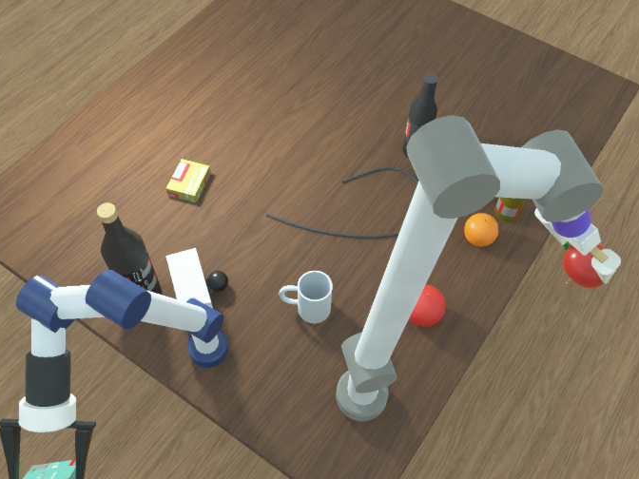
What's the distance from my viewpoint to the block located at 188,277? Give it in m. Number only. 1.28
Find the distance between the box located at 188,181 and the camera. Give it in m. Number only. 1.49
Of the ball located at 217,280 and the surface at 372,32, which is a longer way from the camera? surface at 372,32
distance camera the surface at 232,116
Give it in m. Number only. 1.63
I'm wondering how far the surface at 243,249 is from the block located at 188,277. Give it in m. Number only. 0.18
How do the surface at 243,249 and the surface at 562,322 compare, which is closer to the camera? surface at 243,249
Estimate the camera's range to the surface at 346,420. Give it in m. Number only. 1.23
